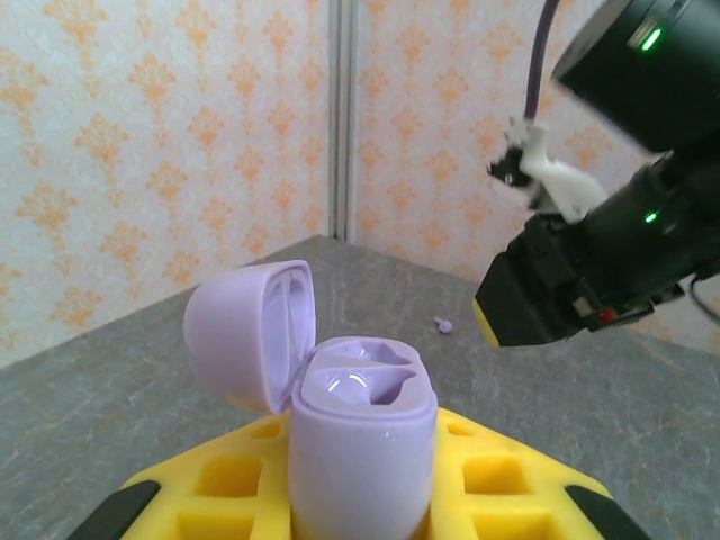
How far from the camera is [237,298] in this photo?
0.064m

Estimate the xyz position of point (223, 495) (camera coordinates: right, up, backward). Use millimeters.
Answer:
(-20, -35, -68)

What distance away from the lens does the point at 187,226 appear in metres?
0.619

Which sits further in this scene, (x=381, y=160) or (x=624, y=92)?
(x=381, y=160)

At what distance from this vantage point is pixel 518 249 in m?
0.260

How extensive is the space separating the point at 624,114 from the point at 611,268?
83 millimetres

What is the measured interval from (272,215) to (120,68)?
31.7cm

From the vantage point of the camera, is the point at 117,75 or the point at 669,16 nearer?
the point at 669,16

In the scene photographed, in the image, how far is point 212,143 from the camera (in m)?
0.615

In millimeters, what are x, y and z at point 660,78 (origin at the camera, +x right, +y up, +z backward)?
(118, 74, -169)

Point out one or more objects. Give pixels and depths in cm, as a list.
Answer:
- lilac charging case [362, 444]: 5.1 cm

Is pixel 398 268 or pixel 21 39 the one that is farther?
pixel 398 268

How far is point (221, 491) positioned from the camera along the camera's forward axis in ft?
0.220

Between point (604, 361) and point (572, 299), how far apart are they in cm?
34.9

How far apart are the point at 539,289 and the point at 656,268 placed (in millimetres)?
57

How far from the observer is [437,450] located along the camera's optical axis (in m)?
0.067

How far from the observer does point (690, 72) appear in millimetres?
165

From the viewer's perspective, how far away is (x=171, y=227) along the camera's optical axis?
0.599 m
